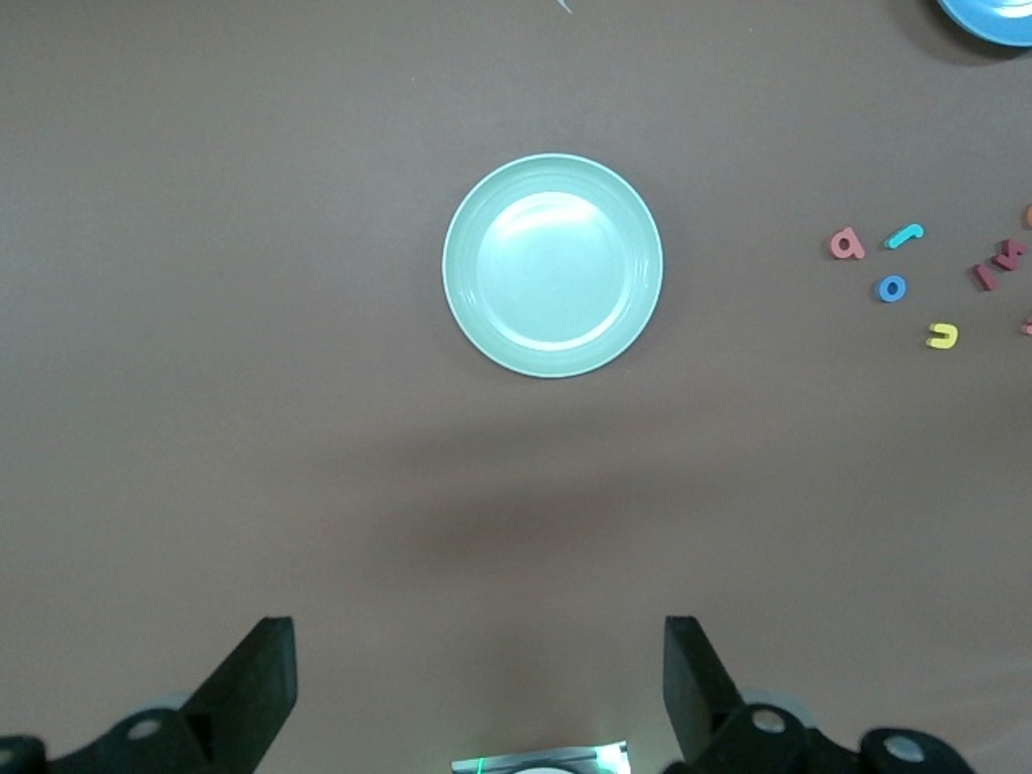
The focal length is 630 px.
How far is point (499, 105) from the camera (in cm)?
55.8
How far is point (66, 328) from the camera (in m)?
0.590
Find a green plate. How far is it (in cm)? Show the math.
Position in the image: (553, 250)
Opposite edges: (474, 343), (630, 187)
Size in the image = √((630 − 474)² + (343 − 187)²) = 221 px
Real size ≈ 19.7 cm
Depth = focal length × real size / size in the image = 630 × 19.7 / 221 = 56.2 cm
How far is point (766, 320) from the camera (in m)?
0.598
